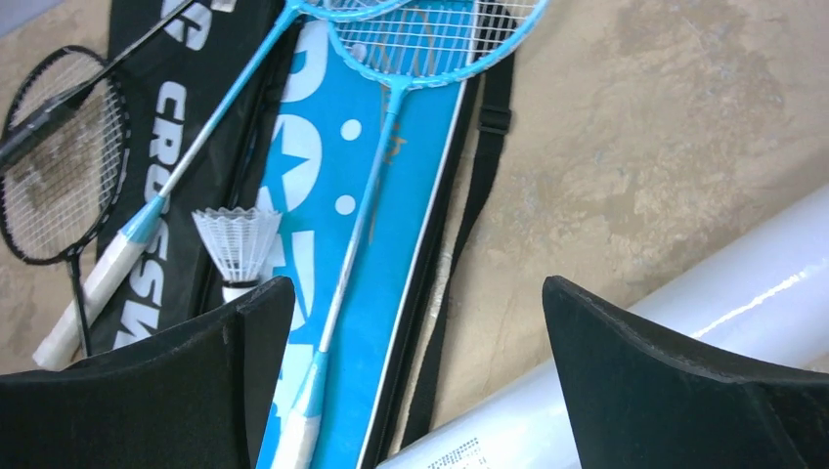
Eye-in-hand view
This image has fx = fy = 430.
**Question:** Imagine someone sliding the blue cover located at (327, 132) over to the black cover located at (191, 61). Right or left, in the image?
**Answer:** left

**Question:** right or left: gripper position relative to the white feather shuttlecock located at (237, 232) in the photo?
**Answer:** right

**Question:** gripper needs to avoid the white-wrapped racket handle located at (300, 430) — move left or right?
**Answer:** right

